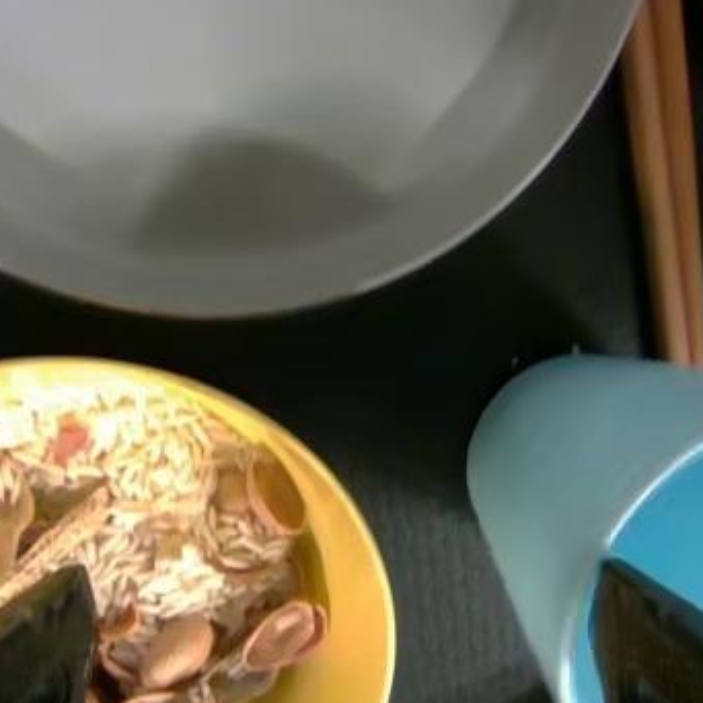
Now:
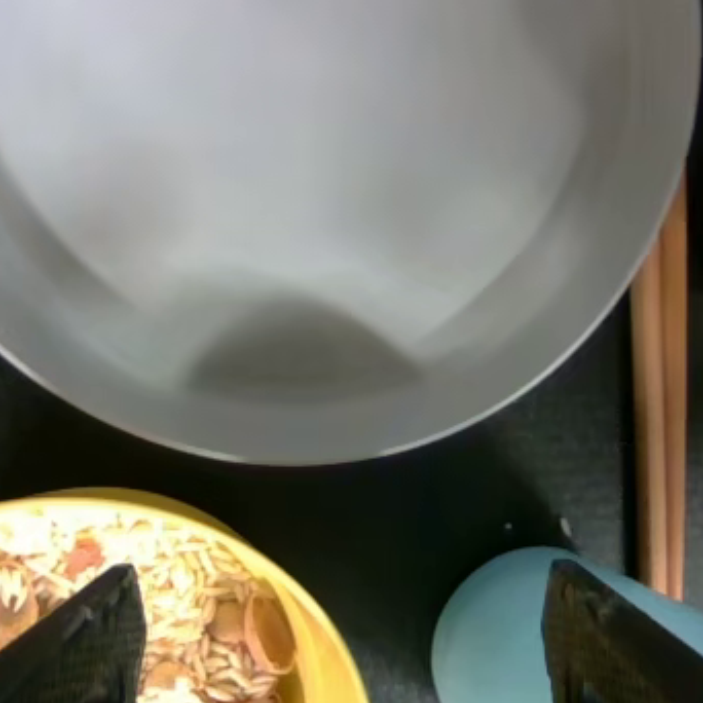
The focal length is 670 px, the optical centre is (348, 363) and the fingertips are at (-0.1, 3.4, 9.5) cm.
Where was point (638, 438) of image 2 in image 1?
[647, 250]
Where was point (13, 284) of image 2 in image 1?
out of view
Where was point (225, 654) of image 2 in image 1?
[233, 523]
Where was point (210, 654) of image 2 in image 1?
[219, 525]
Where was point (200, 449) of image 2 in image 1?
[167, 310]
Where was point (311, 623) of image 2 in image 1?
[317, 482]
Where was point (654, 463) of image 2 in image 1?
[667, 271]
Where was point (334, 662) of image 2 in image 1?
[344, 519]
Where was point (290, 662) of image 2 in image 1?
[302, 522]
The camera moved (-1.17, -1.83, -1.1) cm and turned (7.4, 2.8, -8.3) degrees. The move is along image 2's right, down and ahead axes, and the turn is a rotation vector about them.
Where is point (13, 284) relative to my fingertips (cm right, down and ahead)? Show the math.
Same point in image 1: out of view, so can't triangulate
Estimated depth ≈ 14.7 cm
Right of the camera = (x - centre x) · depth / focal length = (13 - 348) · 14.7 / 670 = -7.3 cm
Down from the camera = (y - centre y) · depth / focal length = (284 - 363) · 14.7 / 670 = -1.7 cm
Offset = (right, down, depth) - fingertips = (-7.3, -1.7, 14.7) - (-0.1, 3.4, 9.5) = (-7.2, -5.1, 5.2) cm
Between the fingers? no
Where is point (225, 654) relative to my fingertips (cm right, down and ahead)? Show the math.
Same point in image 1: (233, 523)
Lens distortion: small
With the camera's turn undone = (233, 523) rotated by (-7.4, -2.8, 8.3) degrees = (164, 598)
Parallax in x = 164 - 225 = -61 px
Pixels from centre = 164 - 348 = -184 px
Depth = (focal length · move right - pixels from centre · move ahead) / parallax = (670 · (-1.17) - (-184) · (-1.1)) / (-61) = (-783.9 - 202.4) / (-61) = -986.3 / (-61) = 16.2 cm
Right of the camera = (x - centre x) · depth / focal length = (225 - 348) · 16.2 / 670 = -3.0 cm
Down from the camera = (y - centre y) · depth / focal length = (654 - 363) · 16.2 / 670 = 7.0 cm
Offset = (right, down, depth) - fingertips = (-3.0, 7.0, 16.2) - (-0.1, 3.4, 9.5) = (-2.9, 3.6, 6.7) cm
Between the fingers? no
